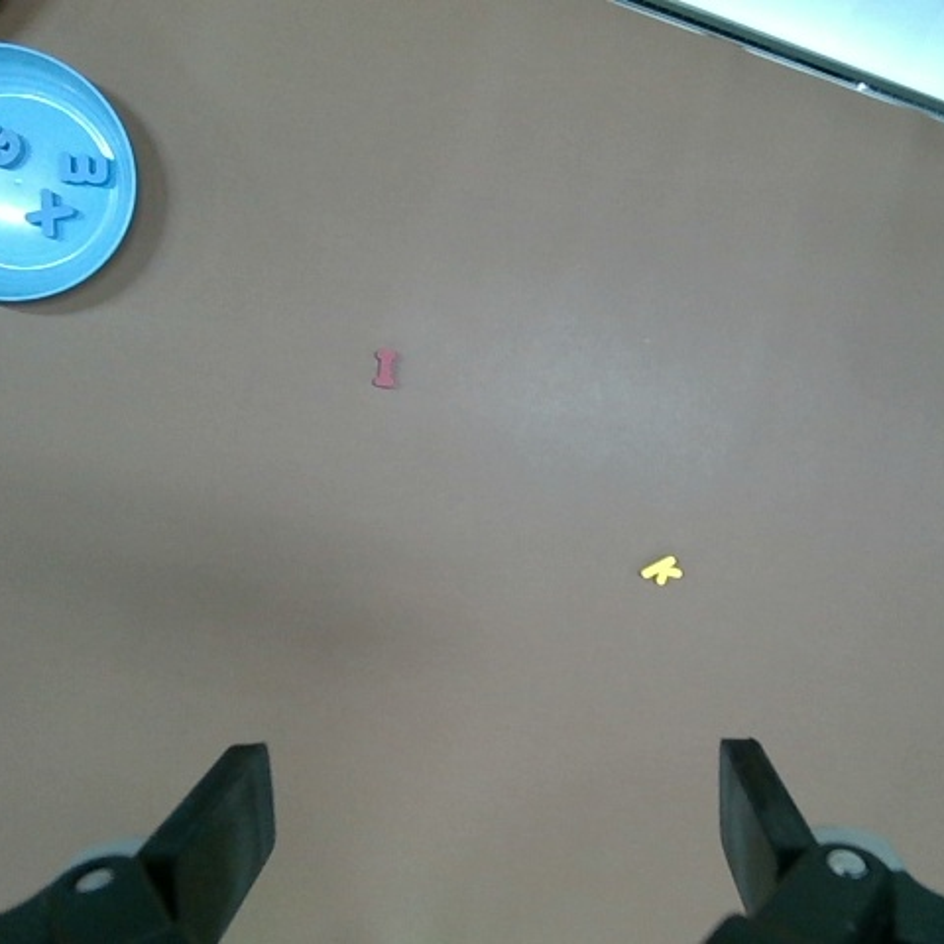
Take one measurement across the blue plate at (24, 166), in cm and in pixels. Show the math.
Physical span: about 19.4 cm
Opposite edges: (25, 50), (25, 299)
Span in pixels = 299 - 50 = 249 px
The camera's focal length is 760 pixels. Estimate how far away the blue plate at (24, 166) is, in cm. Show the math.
Distance = focal length * physical span / span in pixels = 760 * 19.4 / 249 = 59.2 cm
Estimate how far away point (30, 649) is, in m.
0.639
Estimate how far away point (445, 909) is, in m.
0.694
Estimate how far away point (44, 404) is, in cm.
63.0
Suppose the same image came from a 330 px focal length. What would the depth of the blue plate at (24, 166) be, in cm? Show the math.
Distance = focal length * physical span / span in pixels = 330 * 19.4 / 249 = 25.7 cm
